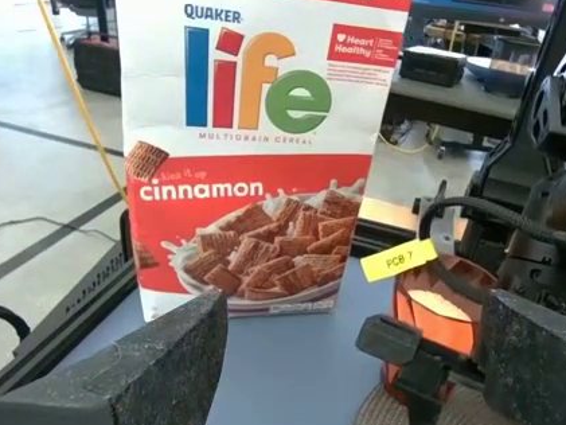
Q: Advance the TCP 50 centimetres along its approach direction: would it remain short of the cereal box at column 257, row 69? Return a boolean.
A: False
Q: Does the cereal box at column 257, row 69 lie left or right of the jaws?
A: Left.
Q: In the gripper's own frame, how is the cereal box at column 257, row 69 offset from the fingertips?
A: 5.4 centimetres to the left, 6.4 centimetres up, 22.8 centimetres forward.
